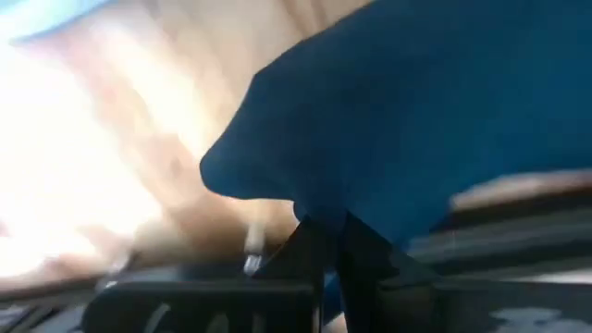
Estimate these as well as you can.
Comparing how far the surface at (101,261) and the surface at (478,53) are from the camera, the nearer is the surface at (478,53).
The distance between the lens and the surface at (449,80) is 5 inches.
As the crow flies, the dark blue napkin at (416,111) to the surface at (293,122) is 2 inches.
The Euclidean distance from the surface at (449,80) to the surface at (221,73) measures 4 inches.
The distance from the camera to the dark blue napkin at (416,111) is 5 inches.
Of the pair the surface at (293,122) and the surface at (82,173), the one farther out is the surface at (82,173).
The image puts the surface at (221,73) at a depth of 5 inches.
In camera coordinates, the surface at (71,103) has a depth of 5 inches.
